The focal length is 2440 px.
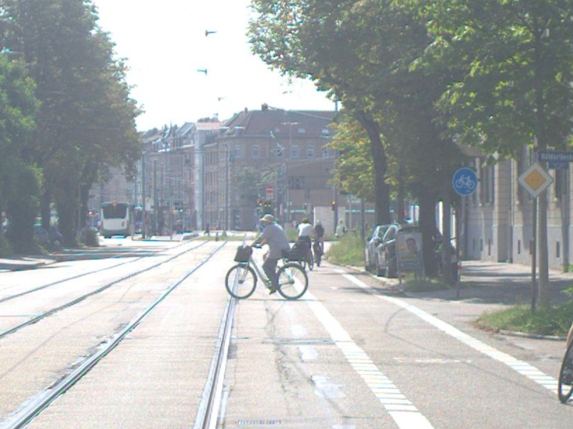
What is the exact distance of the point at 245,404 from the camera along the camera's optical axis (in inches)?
819

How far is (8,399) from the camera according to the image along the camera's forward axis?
21.1 metres

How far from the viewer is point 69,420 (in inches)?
741

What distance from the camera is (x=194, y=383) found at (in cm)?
2367

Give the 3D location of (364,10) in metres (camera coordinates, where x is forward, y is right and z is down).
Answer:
(61.25, 1.95, -5.07)

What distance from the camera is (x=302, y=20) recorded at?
6562 cm

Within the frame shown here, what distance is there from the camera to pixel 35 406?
2037 cm

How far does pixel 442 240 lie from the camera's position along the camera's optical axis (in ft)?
203

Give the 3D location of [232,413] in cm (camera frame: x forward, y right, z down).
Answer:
(2022, -45, 164)

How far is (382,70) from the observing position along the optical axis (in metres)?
62.3

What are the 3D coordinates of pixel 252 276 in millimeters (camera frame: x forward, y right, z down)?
(49158, -694, 1228)

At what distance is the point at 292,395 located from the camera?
21.8m
